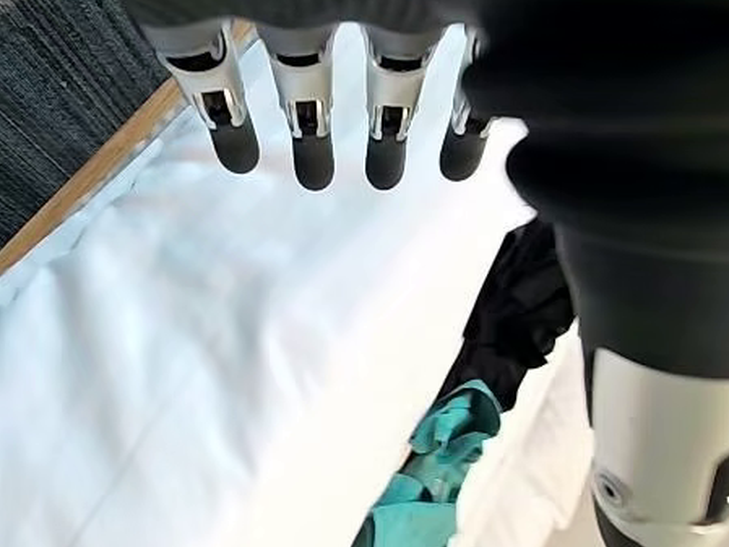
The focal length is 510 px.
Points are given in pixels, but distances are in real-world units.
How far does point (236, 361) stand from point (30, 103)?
1.889 feet

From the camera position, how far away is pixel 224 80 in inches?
5.22

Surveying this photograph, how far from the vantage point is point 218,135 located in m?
0.156

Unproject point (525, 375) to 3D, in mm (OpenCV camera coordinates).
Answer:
(182, 116, 564)

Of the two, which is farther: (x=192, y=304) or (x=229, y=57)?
(x=192, y=304)

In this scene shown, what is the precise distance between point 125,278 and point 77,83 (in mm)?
517

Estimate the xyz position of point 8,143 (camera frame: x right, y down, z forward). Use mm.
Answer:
(-453, -165, 677)

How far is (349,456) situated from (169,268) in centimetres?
18.3

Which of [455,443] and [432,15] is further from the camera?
[455,443]

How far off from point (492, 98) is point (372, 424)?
0.345m

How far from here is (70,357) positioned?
31.2 centimetres

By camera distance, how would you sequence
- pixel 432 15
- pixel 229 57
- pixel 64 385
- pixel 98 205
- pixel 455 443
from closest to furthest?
1. pixel 432 15
2. pixel 229 57
3. pixel 64 385
4. pixel 98 205
5. pixel 455 443

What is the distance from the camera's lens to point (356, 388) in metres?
0.342

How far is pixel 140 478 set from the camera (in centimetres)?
28.2

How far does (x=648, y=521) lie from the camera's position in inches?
3.29

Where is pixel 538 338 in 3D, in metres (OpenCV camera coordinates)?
(0.190, 0.071, 0.545)

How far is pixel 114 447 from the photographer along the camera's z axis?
0.943 feet

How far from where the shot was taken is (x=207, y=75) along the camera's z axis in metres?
0.129

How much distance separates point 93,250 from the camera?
35.2 cm

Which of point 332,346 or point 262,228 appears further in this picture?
point 262,228

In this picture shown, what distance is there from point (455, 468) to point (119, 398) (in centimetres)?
34.9

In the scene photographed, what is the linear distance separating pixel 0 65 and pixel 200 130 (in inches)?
16.08

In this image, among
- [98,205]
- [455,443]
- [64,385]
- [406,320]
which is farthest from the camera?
[455,443]
